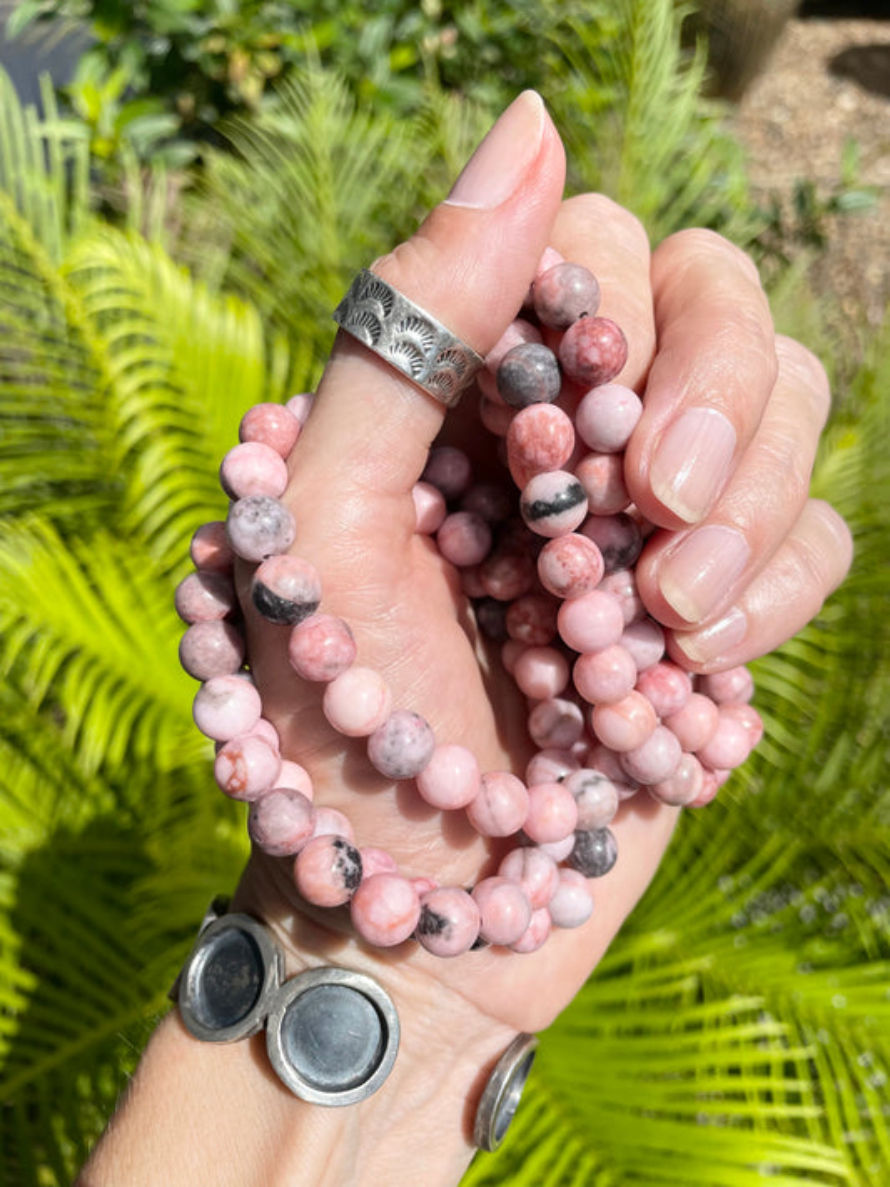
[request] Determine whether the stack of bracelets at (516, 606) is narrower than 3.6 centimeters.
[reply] No
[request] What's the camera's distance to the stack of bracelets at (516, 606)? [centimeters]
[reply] 22.5
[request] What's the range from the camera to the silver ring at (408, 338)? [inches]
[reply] 7.7
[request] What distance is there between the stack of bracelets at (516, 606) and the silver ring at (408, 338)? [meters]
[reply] 0.050
